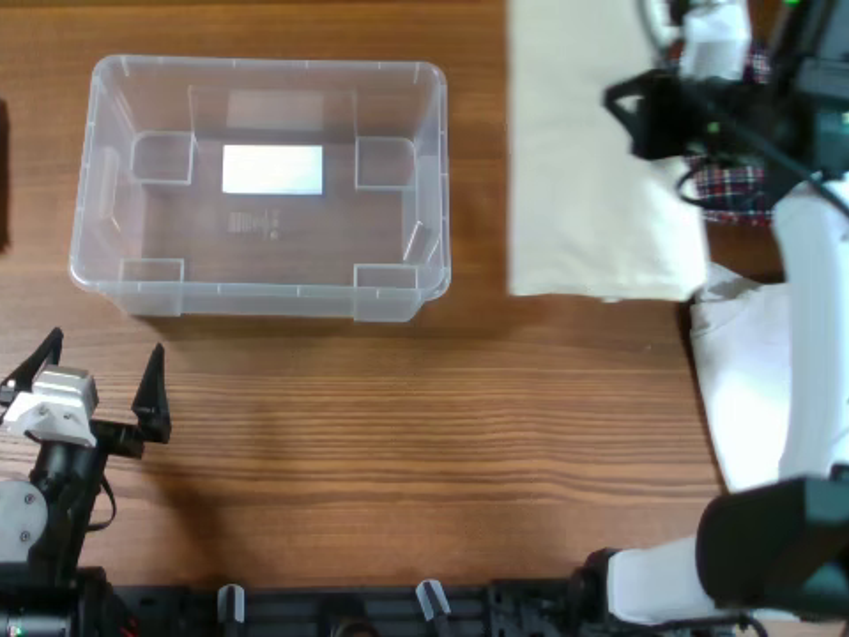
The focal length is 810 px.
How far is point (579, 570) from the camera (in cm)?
71.8
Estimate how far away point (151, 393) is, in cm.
69.7
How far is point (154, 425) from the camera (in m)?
0.701
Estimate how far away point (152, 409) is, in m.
0.685
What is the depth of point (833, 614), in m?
0.450
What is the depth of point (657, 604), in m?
0.599
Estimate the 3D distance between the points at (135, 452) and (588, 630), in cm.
44.0
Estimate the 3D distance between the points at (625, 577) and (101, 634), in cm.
44.6
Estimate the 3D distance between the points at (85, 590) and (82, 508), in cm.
7.2
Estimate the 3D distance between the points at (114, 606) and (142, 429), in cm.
16.2
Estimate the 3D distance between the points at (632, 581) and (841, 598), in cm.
21.3
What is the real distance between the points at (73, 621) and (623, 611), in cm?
43.7
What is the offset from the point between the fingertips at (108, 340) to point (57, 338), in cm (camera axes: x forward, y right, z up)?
0.4, -4.9, 0.2
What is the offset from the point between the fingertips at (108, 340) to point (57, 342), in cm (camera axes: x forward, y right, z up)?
0.5, -4.9, -0.2
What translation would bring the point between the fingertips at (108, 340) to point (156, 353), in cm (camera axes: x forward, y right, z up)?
-1.8, 4.8, -1.1
